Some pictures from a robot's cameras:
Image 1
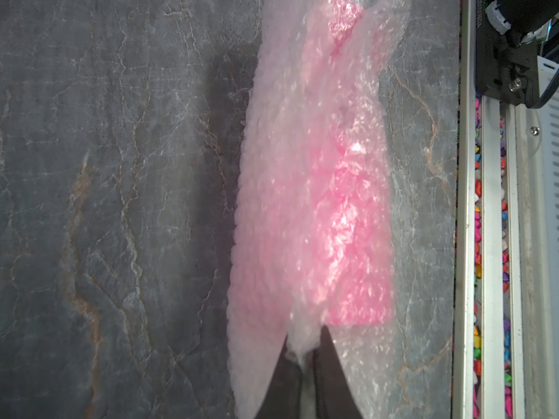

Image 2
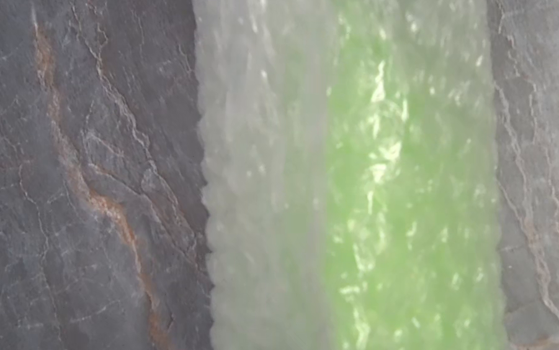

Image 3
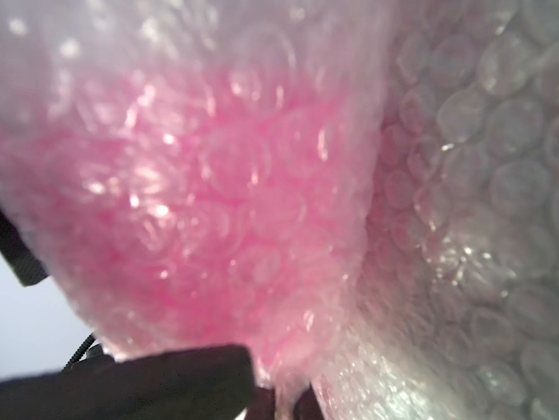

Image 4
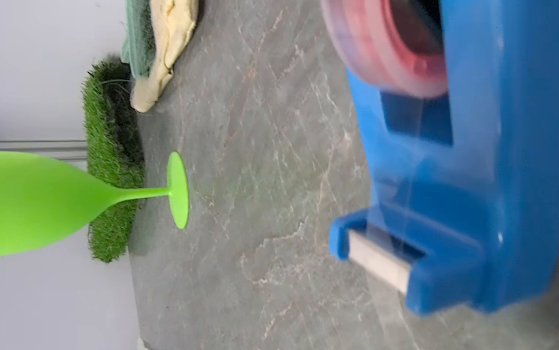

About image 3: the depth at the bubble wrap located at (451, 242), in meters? 0.066 m
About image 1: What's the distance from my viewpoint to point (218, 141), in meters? 0.191 m
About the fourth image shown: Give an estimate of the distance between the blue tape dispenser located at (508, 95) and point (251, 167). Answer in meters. 0.208 m
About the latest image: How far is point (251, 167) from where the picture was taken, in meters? 0.260 m
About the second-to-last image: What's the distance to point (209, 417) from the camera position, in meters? 0.062 m
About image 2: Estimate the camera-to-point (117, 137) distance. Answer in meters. 0.217 m
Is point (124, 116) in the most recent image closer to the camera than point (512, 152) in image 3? No
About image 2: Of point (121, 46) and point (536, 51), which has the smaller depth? Point (536, 51)
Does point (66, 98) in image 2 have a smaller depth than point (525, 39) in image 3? No
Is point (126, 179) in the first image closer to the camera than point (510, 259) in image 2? No
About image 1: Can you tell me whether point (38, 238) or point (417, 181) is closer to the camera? Point (38, 238)
